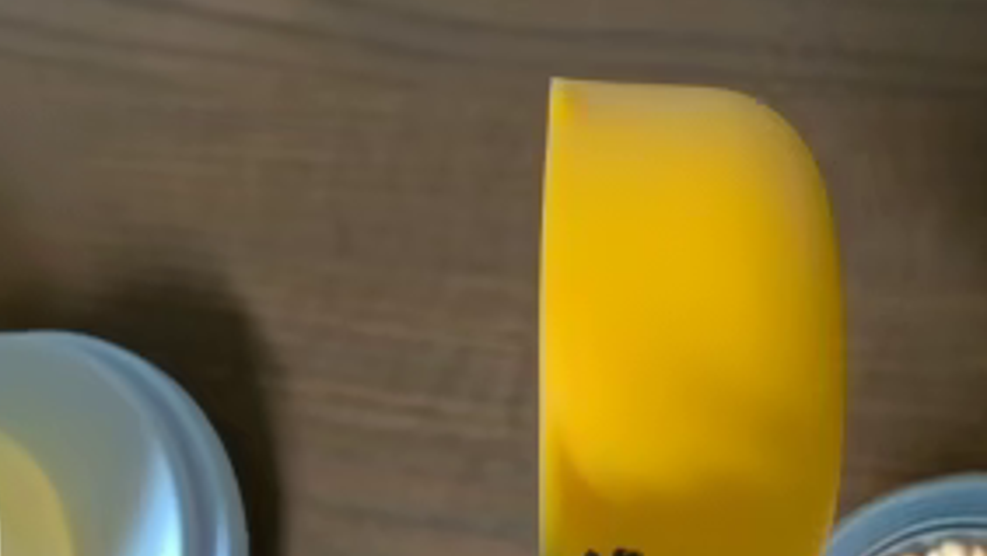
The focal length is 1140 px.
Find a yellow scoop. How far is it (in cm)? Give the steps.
Position in the image: (691, 284)
Opposite edges: (544, 356), (841, 356)
Size in the image = 841 - 544 = 297 px
Real size ≈ 3.0 cm
Distance = focal length · real size / size in the image = 1140 · 3.0 / 297 = 11.5 cm
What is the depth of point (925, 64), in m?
0.325
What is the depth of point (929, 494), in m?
0.222
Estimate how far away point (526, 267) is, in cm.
33.8
